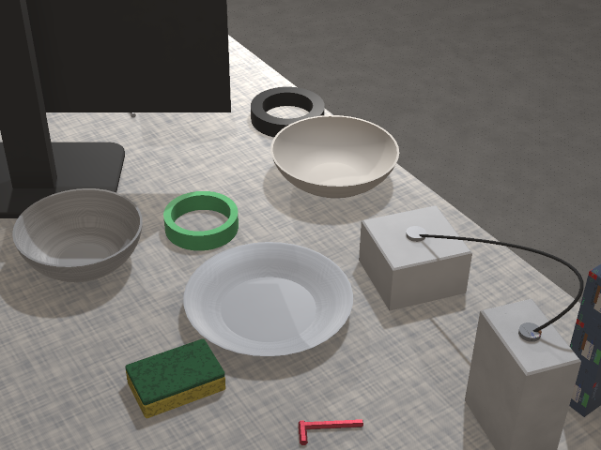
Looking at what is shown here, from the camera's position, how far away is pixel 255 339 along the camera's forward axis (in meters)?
1.062

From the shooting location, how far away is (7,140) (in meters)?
1.227

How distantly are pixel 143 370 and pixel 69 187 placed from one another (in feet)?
1.243

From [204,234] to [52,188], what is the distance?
0.242 metres

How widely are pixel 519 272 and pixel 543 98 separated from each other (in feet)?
5.695

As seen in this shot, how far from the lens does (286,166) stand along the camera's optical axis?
1307mm

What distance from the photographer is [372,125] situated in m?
1.336

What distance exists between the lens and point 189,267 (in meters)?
1.165

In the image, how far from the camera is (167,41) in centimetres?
117.4

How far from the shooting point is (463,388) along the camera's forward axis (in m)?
1.014

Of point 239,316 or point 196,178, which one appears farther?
point 196,178

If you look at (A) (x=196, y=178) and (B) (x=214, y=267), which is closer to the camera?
(B) (x=214, y=267)

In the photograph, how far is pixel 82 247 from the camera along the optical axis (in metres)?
1.186

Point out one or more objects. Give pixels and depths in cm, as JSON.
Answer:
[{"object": "plate", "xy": [268, 299], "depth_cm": 111.5}]

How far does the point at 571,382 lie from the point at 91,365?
1.645 feet

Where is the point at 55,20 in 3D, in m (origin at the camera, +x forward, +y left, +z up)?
(1.154, 0.296, 0.248)

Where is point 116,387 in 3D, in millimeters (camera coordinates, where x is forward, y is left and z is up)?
(1010, 194, -173)

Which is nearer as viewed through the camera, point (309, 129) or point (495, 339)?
point (495, 339)
